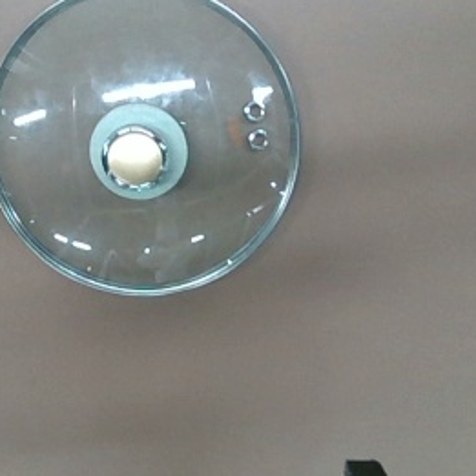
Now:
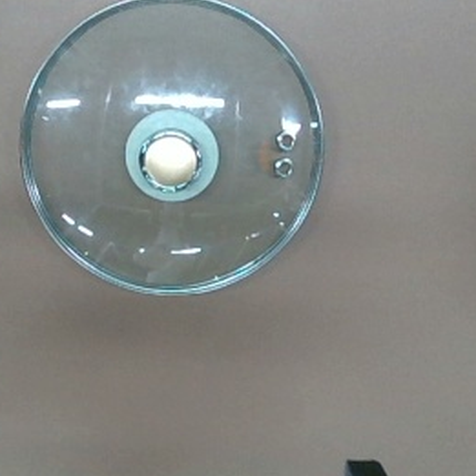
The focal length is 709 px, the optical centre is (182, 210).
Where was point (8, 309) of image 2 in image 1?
[14, 337]
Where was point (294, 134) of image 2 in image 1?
[262, 101]
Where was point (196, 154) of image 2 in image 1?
[159, 146]
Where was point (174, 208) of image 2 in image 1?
[164, 201]
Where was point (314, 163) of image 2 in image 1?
[291, 127]
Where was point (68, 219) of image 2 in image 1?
[60, 238]
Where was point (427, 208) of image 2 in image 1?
[422, 150]
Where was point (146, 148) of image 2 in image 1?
[108, 150]
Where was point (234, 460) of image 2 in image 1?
[275, 445]
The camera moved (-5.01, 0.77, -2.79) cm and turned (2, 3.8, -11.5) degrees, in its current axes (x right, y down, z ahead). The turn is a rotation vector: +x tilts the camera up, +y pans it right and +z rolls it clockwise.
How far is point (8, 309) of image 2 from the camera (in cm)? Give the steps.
Same point in image 1: (14, 337)
Lens distortion: small
Corrected for the turn = (14, 337) rotated by (-2, -3.8, 11.5) degrees = (-63, 323)
Shift in x = -63 - 8 = -71 px
Pixels from centre = -63 - 182 = -245 px
Depth = (focal length × move right - pixels from centre × move ahead) / shift = (709 × (-5.01) - (-245) × (-2.79)) / (-71) = (-3552.09 - 683.55) / (-71) = -4235.64 / (-71) = 59.7 cm
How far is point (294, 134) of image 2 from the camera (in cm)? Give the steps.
Same point in image 1: (262, 101)
Lens distortion: small
Corrected for the turn = (262, 101) rotated by (-2, -3.8, 11.5) degrees = (232, 140)
Shift in x = 232 - 294 = -62 px
Pixels from centre = 232 - 182 = 50 px
Depth = (focal length × move right - pixels from centre × move ahead) / shift = (709 × (-5.01) - 50 × (-2.79)) / (-62) = (-3552.09 - (-139.5)) / (-62) = -3412.59 / (-62) = 55.0 cm
